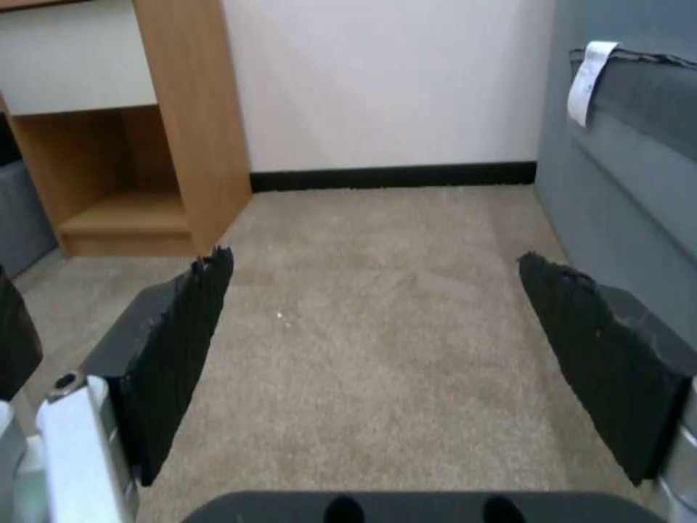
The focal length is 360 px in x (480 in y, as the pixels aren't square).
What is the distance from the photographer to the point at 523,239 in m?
0.772

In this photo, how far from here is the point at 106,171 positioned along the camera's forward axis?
1025 millimetres

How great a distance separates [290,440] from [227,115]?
736 mm

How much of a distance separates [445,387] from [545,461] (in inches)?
5.46

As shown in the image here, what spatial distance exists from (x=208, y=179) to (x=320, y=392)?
557 millimetres

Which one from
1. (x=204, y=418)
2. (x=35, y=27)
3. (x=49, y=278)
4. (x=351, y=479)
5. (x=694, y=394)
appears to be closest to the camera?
(x=694, y=394)

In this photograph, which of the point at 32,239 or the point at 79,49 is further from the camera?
the point at 32,239

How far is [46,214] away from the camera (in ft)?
2.850

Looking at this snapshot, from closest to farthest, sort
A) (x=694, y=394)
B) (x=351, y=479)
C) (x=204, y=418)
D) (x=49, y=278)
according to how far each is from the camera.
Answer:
1. (x=694, y=394)
2. (x=351, y=479)
3. (x=204, y=418)
4. (x=49, y=278)

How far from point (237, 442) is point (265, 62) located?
2.560 ft

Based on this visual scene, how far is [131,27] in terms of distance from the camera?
2.195 ft

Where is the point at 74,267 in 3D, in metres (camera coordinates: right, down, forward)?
(-0.689, 0.006, 0.879)

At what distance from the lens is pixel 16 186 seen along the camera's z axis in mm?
868

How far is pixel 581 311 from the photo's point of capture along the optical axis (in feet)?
0.312

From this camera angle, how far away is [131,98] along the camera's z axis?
725mm

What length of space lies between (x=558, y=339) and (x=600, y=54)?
0.580m

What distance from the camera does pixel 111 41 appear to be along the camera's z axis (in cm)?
68.4

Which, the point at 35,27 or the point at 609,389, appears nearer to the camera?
the point at 609,389

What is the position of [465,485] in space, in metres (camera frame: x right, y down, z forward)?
(0.135, 0.192, 0.407)

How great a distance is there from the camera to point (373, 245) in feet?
2.670

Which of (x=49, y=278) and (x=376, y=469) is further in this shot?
(x=49, y=278)

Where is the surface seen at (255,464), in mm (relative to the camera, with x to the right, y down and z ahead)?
(-119, 193, 452)

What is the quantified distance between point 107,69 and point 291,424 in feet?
2.148
